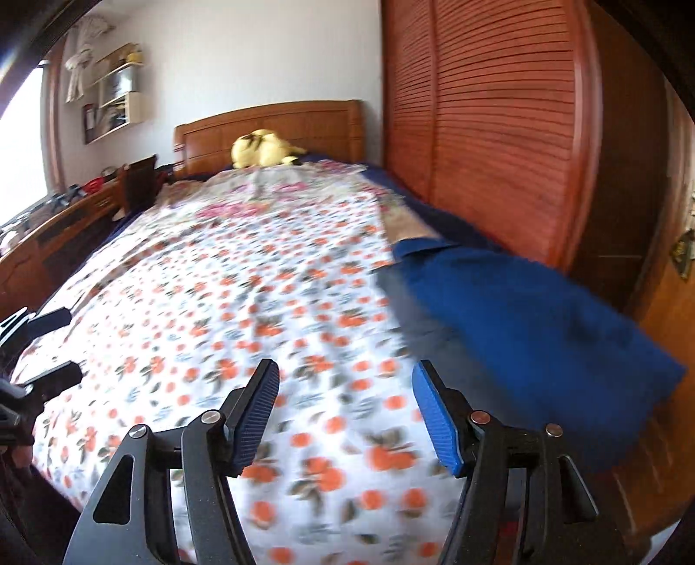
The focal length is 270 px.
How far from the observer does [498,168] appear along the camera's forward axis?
574 mm

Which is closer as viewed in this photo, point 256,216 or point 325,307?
point 325,307

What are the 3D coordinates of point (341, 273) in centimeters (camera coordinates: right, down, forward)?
(-1.3, -4.5, 55.5)

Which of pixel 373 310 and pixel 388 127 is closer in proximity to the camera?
pixel 373 310

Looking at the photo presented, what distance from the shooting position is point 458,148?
74.4cm

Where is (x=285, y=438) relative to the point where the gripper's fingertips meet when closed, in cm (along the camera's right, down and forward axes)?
(-6.8, 11.7, 12.4)

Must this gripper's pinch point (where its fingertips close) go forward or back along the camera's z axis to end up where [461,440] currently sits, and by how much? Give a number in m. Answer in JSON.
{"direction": "back", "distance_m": 0.064}

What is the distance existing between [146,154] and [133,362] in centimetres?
216.2

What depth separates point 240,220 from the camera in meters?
0.870

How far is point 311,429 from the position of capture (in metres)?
0.263

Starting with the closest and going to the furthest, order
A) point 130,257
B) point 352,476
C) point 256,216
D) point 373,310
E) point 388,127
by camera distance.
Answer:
point 352,476 → point 373,310 → point 130,257 → point 256,216 → point 388,127

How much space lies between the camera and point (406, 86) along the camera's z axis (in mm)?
1008

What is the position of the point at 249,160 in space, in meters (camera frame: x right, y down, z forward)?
(-0.638, -0.879, 1.502)

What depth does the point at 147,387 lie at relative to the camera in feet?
0.993

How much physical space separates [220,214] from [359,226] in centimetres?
60.1

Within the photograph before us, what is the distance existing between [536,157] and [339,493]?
693mm

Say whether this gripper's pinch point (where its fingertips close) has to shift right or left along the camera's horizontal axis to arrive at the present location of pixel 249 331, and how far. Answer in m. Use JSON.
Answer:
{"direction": "left", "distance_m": 0.163}

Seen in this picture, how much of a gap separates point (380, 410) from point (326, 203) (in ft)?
2.629

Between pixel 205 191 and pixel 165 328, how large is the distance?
123.6cm

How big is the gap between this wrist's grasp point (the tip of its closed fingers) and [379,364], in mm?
224

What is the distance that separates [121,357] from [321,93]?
6.750 ft

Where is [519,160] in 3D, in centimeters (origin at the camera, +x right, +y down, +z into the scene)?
(41.3, -32.4, 48.6)

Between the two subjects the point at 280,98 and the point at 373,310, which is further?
the point at 280,98

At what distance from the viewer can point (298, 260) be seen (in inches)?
23.92

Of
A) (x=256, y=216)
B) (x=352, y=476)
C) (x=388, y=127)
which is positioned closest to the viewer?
(x=352, y=476)

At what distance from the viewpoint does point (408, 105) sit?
3.435 ft

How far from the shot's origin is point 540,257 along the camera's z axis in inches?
19.32
